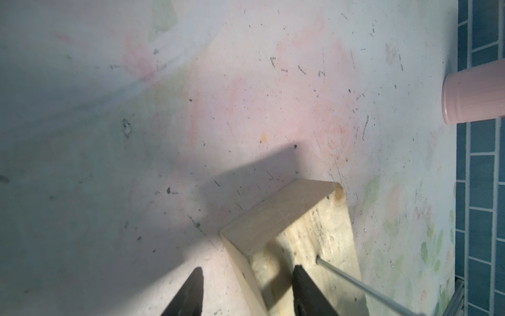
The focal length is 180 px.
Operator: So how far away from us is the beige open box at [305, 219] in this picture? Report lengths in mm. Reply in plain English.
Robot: It's roughly 95 millimeters from the lens.
